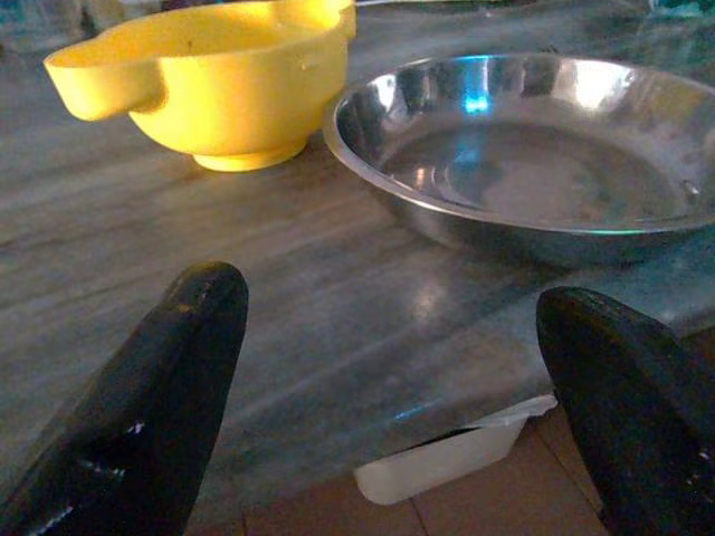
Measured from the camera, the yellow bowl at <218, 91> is 16.2 centimetres away.
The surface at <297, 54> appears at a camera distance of 16.8 centimetres.
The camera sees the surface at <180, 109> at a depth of 16.7 centimetres.
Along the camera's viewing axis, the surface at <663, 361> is 6.6 centimetres out.
